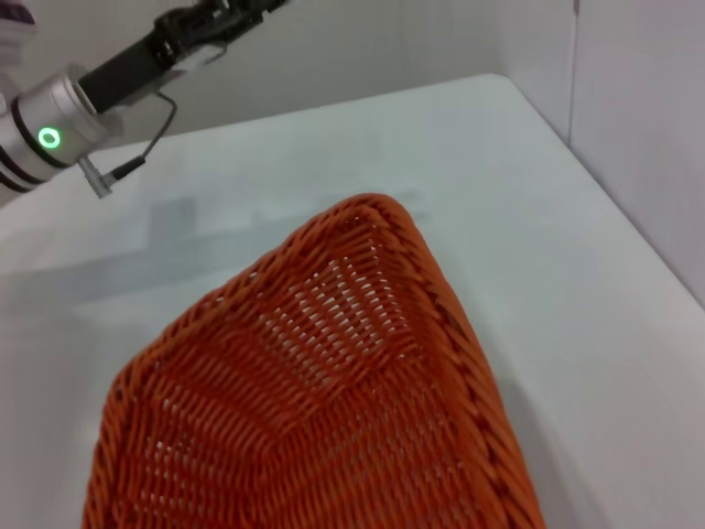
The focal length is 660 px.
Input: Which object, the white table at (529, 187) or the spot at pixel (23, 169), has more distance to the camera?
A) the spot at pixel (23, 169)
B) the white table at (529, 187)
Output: B
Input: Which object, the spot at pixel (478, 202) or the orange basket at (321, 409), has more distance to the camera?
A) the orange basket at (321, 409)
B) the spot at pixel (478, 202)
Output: B
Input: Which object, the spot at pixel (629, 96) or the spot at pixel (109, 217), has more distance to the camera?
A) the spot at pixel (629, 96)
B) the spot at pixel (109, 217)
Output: B
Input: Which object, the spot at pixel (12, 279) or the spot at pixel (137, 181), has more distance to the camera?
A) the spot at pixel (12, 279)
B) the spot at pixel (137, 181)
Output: B
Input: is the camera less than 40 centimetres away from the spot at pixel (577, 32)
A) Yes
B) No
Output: B
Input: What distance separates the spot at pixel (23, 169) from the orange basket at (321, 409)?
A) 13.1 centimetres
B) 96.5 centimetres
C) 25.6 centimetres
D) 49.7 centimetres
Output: C
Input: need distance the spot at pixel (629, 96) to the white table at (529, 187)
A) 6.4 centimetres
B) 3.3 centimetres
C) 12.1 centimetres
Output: C
